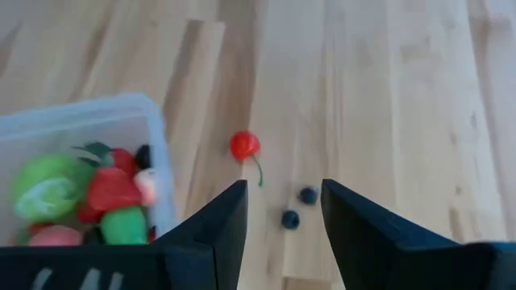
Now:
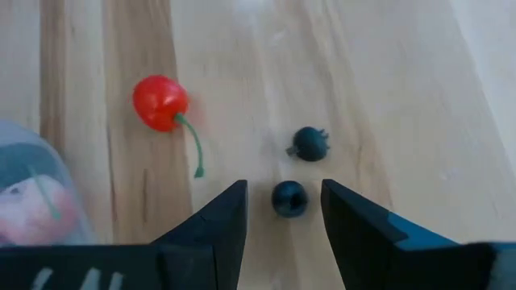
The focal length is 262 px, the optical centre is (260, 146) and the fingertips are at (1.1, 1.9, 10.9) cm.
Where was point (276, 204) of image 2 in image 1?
[284, 220]
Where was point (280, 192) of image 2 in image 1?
[287, 215]
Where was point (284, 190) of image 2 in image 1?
[290, 214]
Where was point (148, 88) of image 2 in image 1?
[242, 137]
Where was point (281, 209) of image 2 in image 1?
[287, 223]
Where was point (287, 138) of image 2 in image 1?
[298, 189]
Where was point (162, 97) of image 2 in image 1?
[248, 144]
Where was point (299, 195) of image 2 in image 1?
[298, 219]
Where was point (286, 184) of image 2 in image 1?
[291, 212]
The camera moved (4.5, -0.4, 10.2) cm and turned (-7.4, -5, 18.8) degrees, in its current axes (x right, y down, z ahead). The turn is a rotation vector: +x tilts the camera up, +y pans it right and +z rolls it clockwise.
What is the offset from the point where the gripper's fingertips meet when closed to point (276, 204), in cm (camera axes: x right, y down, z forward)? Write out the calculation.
Match in image 1: (284, 220)
Lens distortion: small
Corrected for the turn = (284, 220) rotated by (7.4, 5, -18.8) degrees = (323, 171)
Shift in x = 323 - 276 = 47 px
Pixels from centre = 323 - 260 = 63 px
Depth = (focal length × move right - pixels from centre × move ahead) / shift = (262 × 4.5 - 63 × 10.2) / 47 = (1179 - 642.6) / 47 = 536.4 / 47 = 11.4 cm
Right of the camera = (x - centre x) × depth / focal length = (276 - 260) × 11.4 / 262 = 0.7 cm
Down from the camera = (y - centre y) × depth / focal length = (204 - 146) × 11.4 / 262 = 2.5 cm
From the fingertips = (right, down, depth) - fingertips = (0.7, 2.5, 11.4) - (1.1, 1.9, 10.9) = (-0.4, 0.6, 0.5) cm
Between the fingers? yes
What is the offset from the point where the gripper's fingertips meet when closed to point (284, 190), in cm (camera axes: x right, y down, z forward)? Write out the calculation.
Match in image 1: (290, 214)
Lens distortion: small
Corrected for the turn = (290, 214) rotated by (7.4, 5, -18.8) degrees = (327, 163)
Shift in x = 327 - 284 = 43 px
Pixels from centre = 327 - 260 = 67 px
Depth = (focal length × move right - pixels from centre × move ahead) / shift = (262 × 4.5 - 67 × 10.2) / 43 = (1179 - 683.4) / 43 = 495.6 / 43 = 11.5 cm
Right of the camera = (x - centre x) × depth / focal length = (284 - 260) × 11.5 / 262 = 1.1 cm
Down from the camera = (y - centre y) × depth / focal length = (190 - 146) × 11.5 / 262 = 1.9 cm
From the fingertips = (right, down, depth) - fingertips = (1.1, 1.9, 11.5) - (1.1, 1.9, 10.9) = (0.0, 0.0, 0.6) cm
Between the fingers? maybe
